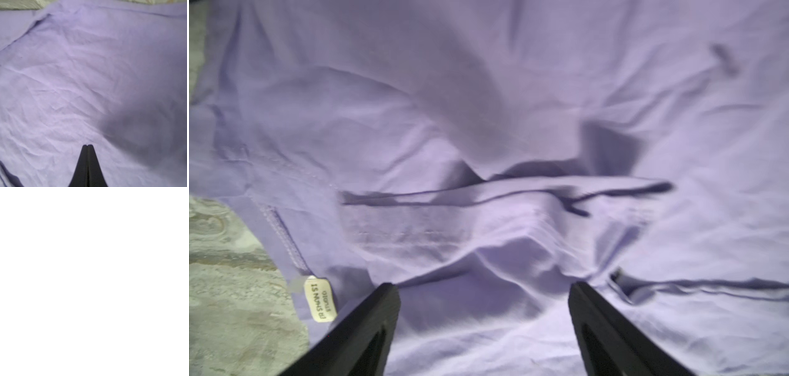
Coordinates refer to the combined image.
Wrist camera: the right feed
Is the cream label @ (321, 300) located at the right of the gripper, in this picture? No
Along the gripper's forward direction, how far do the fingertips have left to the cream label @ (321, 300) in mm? 41
